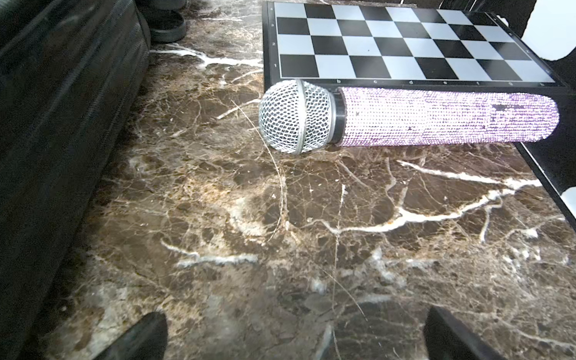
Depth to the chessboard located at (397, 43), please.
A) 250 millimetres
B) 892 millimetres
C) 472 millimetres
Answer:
A)
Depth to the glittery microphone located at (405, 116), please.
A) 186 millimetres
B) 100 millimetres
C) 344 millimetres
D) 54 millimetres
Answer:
A)
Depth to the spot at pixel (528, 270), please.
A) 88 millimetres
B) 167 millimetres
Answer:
B)
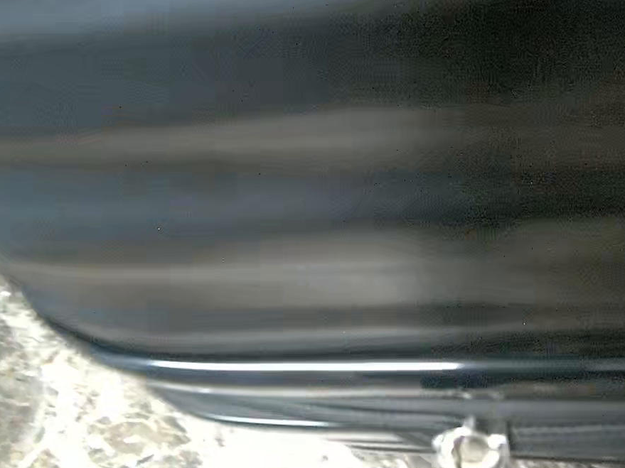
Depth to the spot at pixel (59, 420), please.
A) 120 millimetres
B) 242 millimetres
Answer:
B)
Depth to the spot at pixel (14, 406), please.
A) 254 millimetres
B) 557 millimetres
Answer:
A)
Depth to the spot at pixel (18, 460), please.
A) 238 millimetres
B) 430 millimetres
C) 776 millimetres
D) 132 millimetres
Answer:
A)
